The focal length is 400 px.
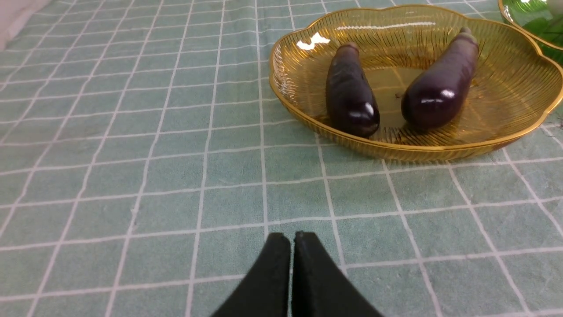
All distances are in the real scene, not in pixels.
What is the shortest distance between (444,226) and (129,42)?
433mm

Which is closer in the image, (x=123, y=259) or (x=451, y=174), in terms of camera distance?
(x=123, y=259)

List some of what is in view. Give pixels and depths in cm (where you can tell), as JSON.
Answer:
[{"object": "amber plate", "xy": [519, 127]}, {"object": "blue tablecloth", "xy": [131, 154], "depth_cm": 34.1}]

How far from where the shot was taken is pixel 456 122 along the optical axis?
34.4cm

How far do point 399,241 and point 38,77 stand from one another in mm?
433

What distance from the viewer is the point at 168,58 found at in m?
0.469

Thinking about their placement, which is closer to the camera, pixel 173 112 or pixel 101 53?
pixel 173 112

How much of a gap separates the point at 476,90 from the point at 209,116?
254mm

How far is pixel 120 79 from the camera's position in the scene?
44.0cm

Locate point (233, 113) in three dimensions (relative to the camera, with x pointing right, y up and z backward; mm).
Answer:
(-47, 47, -377)

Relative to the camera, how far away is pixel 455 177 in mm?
298

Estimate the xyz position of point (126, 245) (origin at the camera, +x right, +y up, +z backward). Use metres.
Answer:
(-0.106, -0.056, -0.270)

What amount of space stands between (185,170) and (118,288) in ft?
0.350

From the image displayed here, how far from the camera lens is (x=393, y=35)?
0.428 metres

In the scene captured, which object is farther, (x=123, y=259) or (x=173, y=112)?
(x=173, y=112)

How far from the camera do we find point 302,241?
0.108m

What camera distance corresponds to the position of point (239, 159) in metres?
0.327

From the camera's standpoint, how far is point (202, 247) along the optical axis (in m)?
0.265
